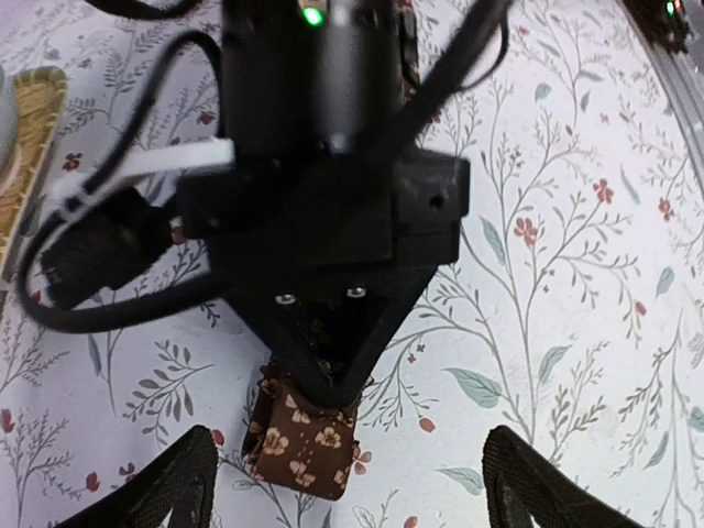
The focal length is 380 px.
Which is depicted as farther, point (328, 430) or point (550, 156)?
point (550, 156)

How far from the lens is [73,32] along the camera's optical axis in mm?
246

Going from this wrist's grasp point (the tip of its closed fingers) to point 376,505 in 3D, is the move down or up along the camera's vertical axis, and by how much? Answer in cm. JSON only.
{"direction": "down", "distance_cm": 6.2}

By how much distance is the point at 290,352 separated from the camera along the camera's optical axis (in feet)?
0.41

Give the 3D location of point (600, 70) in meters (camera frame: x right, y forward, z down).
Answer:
(0.213, 0.241, -0.159)

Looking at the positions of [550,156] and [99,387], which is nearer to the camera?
[99,387]

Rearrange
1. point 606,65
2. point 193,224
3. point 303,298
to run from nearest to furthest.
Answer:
point 193,224, point 303,298, point 606,65

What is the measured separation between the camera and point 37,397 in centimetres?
15.2

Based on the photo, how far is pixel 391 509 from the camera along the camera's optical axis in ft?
0.48

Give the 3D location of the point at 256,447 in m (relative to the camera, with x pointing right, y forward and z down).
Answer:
(-0.037, 0.135, 0.075)

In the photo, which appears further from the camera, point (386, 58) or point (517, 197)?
point (517, 197)

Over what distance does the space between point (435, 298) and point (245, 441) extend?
0.11 m

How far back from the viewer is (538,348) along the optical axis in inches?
6.74

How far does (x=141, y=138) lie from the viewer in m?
0.20

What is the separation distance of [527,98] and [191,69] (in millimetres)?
233

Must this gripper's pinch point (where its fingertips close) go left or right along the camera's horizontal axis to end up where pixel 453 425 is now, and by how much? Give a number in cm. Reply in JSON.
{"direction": "right", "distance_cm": 4.9}

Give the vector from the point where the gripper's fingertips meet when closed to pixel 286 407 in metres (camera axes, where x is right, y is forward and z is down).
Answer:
(-0.024, 0.042, 0.005)

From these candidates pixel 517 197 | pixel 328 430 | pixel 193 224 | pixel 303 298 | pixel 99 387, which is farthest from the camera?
pixel 517 197

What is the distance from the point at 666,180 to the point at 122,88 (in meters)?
0.41

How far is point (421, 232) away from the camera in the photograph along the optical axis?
0.277ft

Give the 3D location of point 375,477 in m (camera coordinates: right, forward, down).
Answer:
(0.012, 0.151, 0.100)

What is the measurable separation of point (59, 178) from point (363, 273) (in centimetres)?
22.4

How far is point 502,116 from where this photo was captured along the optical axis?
216 millimetres

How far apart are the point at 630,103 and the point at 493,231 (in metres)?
0.20

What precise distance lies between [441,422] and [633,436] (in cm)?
12.1

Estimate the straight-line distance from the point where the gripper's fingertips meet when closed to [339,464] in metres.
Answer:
0.05

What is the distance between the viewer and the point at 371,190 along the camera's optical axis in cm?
7.7
